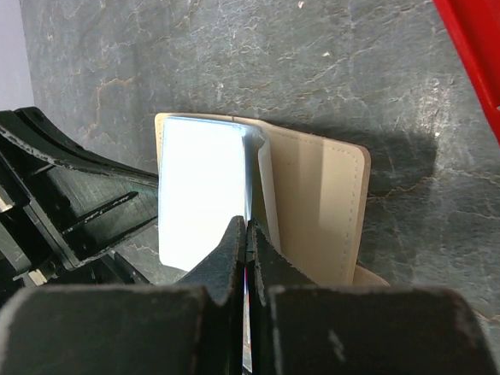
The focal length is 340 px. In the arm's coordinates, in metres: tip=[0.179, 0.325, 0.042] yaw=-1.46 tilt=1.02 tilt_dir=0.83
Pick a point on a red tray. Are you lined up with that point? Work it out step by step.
Red tray: at (483, 12)
Spot straight below the gripper: (277, 216)
Offset right in the picture ≈ 0.084 m
Offset up in the picture ≈ 0.069 m
Picture right, in the arm's axes = (cos(yaw), sin(yaw)) = (cos(-1.46), sin(-1.46)) = (0.111, -0.994)
Picture up, in the arm's axes = (-sin(yaw), cos(yaw)) = (0.994, 0.111)
Move = offset right × picture right + offset up × picture up = 0.084 × (0.111, -0.994) + 0.069 × (0.994, 0.111) = (0.078, -0.076) m
Goal = tip + move = (0.179, 0.325) + (0.078, -0.076) = (0.257, 0.249) m
Length of the move = √(0.078² + (-0.076)²) = 0.109 m
Lined up (within 0.02 m)? 0.109 ≥ 0.02, so no
